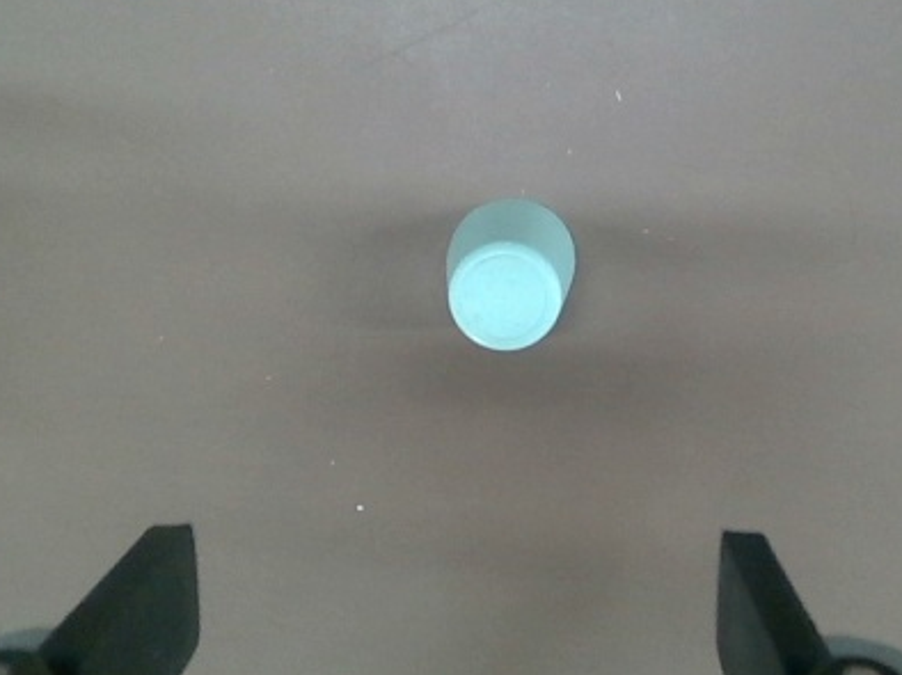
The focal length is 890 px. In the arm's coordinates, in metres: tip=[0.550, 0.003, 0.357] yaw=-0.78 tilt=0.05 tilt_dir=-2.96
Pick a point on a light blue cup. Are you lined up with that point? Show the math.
Light blue cup: at (511, 250)
Spot straight below the gripper: (512, 265)
Offset right in the image ≈ 0.000 m
Offset up in the image ≈ 0.007 m
Image right, in the arm's axes = (cos(yaw), sin(yaw)) = (cos(-0.78), sin(-0.78)) = (0.711, -0.703)
Image up, in the arm's axes = (-sin(yaw), cos(yaw)) = (0.703, 0.711)
Move = offset right × image right + offset up × image up = 0.000 × (0.711, -0.703) + 0.007 × (0.703, 0.711) = (0.005, 0.005) m
Target = tip + move = (0.550, 0.003) + (0.005, 0.005) = (0.555, 0.008) m
Length of the move = √(0.005² + 0.005²) = 0.007 m
Lined up (within 0.02 m)? 0.007 < 0.02, so yes
